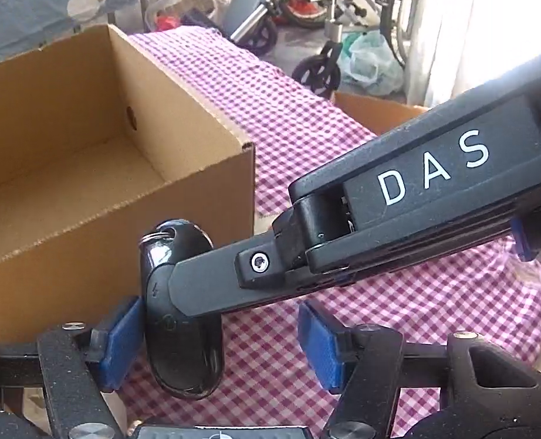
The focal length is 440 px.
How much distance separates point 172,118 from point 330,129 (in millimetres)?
169

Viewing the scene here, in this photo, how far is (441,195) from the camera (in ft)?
0.231

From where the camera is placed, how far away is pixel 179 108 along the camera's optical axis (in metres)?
0.257

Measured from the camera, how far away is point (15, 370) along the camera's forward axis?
0.084 meters

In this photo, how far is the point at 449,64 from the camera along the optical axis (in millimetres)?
1082

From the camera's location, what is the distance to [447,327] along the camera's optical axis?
258 millimetres

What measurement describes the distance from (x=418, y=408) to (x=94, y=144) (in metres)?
0.334

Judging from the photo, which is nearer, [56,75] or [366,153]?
[366,153]

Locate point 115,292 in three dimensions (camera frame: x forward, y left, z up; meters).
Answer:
(0.211, 0.077, -0.037)

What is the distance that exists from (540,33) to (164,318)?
107.2 centimetres

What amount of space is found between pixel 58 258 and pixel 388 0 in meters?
1.247

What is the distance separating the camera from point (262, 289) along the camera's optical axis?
108 millimetres

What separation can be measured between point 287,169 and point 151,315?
0.240 metres

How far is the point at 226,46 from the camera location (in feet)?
1.676

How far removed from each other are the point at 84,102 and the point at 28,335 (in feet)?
0.734

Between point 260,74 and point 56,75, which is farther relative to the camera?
point 260,74

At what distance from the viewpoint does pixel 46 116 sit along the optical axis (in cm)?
32.9

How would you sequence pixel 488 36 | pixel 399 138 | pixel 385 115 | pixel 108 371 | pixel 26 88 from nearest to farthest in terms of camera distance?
pixel 399 138 < pixel 108 371 < pixel 26 88 < pixel 488 36 < pixel 385 115

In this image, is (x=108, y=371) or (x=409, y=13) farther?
(x=409, y=13)

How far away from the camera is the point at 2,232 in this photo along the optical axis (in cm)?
30.0

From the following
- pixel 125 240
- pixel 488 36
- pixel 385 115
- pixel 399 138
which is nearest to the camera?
pixel 399 138

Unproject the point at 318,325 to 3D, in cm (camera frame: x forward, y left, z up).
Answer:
(11.7, -1.3, -2.8)

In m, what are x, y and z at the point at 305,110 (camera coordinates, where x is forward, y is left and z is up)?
(0.416, -0.034, 0.104)
